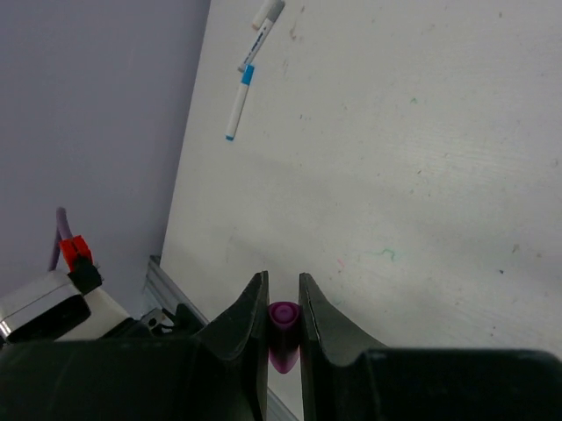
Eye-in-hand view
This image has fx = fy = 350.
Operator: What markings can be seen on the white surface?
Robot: Small scattered coloured marks
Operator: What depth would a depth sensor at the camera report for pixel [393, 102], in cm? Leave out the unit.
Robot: 33.9
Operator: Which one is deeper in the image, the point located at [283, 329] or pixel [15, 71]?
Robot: pixel [15, 71]
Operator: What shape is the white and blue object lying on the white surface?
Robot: Long, thin and straight, like a stick
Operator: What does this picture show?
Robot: A dark gripper holds a magenta-tipped object over a marked white surface, with white and blue marker-like sticks lying near the far edge.
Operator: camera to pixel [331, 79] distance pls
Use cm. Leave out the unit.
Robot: 40.8
